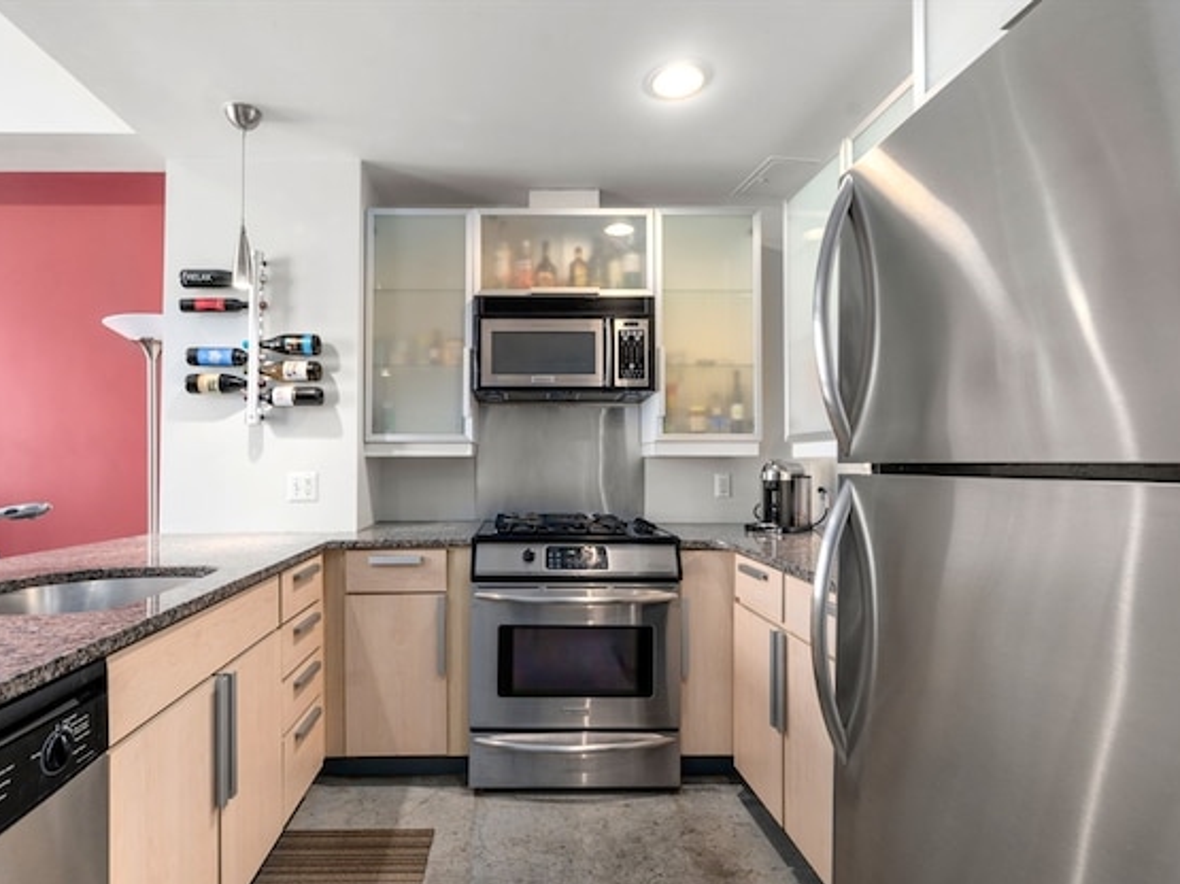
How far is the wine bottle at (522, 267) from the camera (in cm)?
262.7
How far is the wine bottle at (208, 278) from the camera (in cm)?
237.5
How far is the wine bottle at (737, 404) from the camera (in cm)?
265.0
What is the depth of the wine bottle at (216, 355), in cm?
236.3
